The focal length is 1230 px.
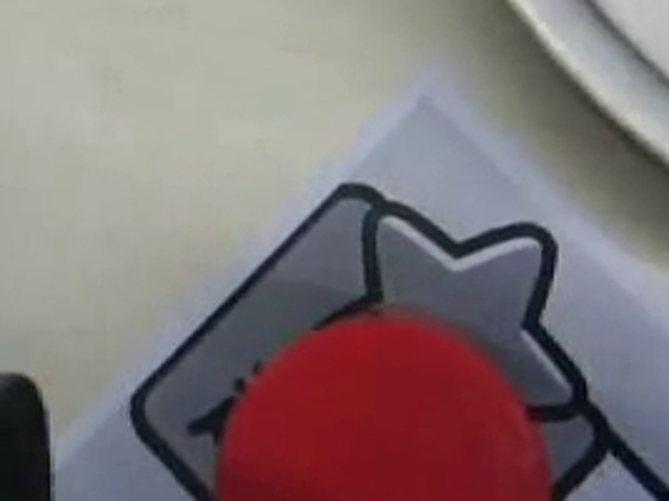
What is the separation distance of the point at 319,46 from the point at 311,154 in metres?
0.02

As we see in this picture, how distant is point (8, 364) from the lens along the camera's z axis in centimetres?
18.5

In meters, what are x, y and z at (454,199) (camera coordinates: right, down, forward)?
(0.018, -0.008, 0.180)

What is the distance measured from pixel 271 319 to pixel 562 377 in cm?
4.3

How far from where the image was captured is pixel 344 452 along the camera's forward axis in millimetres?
124

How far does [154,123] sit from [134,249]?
0.062 feet

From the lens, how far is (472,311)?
0.589 ft

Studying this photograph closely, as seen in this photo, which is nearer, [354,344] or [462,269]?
[354,344]

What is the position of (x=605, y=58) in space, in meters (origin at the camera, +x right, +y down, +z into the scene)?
(0.030, -0.021, 0.135)

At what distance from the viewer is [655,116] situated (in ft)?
0.44

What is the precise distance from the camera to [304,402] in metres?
0.12

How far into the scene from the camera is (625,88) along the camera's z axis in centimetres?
13.5

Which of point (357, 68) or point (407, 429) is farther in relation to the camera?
point (357, 68)

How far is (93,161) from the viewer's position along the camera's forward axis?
18.5 centimetres

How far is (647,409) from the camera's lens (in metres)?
0.18

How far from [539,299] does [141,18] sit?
0.07 meters

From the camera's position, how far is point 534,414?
17.9cm

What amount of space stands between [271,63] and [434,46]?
24 millimetres

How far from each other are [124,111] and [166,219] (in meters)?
0.02

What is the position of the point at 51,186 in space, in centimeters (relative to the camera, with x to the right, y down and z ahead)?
(-4.2, -1.0, 18.5)
